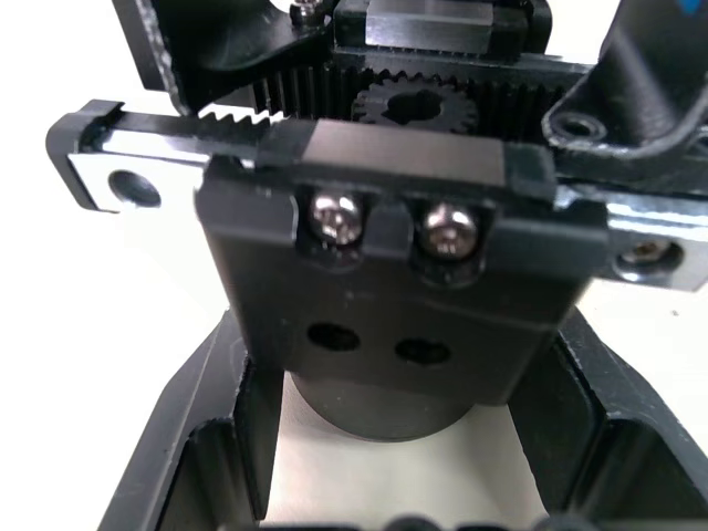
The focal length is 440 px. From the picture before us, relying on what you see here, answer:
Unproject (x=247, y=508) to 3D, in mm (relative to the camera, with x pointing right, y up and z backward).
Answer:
(-17, -37, -66)

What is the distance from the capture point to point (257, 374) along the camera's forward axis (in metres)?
0.066

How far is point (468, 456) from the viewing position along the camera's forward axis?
8.7 centimetres

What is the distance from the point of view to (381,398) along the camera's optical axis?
0.073 metres

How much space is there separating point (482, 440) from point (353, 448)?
1.04 inches

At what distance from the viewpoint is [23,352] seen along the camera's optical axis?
102mm

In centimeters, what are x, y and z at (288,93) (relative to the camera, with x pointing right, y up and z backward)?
(-1.0, 2.6, -6.6)

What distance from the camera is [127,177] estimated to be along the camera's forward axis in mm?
56

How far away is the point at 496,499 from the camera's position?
8.2cm

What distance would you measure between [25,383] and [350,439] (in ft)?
0.244

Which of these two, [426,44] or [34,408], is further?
[34,408]

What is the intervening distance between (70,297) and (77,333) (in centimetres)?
1.3

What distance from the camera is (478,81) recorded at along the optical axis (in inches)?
2.37

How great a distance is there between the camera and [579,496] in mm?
63

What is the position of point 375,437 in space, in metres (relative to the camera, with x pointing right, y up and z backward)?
(0.004, -0.035, -0.088)

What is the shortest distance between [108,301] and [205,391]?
64mm

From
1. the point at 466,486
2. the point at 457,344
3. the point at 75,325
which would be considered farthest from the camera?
the point at 75,325

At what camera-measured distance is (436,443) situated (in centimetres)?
8.9

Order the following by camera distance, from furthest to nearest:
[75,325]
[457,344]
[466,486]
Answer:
1. [75,325]
2. [466,486]
3. [457,344]

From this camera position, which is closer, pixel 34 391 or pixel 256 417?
pixel 256 417

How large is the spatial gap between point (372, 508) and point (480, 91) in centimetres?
7.5

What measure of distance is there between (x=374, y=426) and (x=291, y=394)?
0.071 feet

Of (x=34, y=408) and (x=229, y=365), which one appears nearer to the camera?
(x=229, y=365)
